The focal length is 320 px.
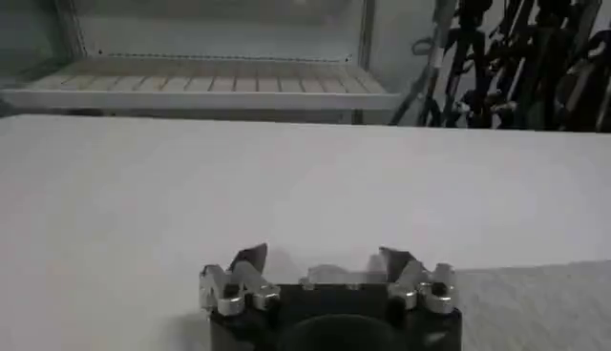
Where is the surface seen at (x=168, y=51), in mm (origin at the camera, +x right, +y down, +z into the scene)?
(-449, -418, 1018)

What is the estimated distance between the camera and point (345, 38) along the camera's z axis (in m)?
1.086

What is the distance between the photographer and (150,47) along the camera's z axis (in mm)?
1011

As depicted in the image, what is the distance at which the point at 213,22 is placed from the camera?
1.008 metres

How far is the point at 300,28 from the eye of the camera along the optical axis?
105.7cm

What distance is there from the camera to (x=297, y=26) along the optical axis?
41.41 inches

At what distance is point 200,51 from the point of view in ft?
3.387

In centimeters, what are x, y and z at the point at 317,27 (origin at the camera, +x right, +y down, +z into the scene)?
(3.7, -51.6, 106.2)

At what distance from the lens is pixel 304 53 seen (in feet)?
3.585

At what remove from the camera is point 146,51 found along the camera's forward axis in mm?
1009

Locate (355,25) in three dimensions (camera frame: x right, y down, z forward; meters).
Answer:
(0.167, -0.527, 1.070)

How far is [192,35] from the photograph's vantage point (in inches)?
40.07
